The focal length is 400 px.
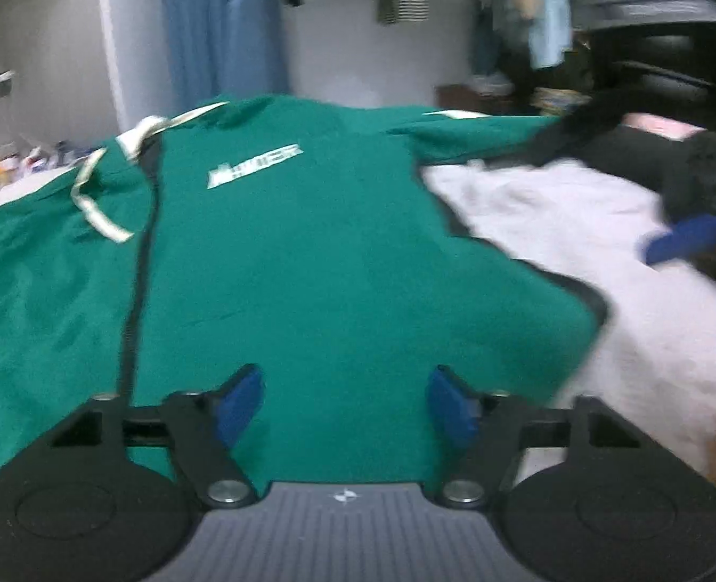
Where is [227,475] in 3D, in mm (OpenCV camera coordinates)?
(-24, 34, 66)

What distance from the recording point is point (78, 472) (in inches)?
2.17

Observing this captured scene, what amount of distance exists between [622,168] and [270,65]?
4.667 feet

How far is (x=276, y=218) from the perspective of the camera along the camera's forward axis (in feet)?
1.126

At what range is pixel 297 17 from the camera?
1771 millimetres

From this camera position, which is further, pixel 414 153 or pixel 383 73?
pixel 383 73

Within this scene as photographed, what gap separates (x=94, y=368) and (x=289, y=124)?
0.394 m

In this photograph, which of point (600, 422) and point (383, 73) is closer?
point (600, 422)

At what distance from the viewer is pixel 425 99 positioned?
2.227 meters

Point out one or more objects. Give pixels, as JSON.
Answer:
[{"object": "bed", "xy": [588, 244]}]

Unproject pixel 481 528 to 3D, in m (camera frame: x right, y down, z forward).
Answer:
(0.019, 0.037, 0.052)

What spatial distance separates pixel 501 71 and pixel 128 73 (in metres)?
1.797

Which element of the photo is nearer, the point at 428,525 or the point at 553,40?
the point at 428,525

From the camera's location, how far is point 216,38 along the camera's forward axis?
5.441 ft

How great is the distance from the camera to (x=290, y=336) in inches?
9.62

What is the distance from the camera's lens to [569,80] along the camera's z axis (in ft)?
4.848

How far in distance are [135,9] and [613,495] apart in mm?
1809

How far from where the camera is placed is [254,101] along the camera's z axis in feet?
1.724
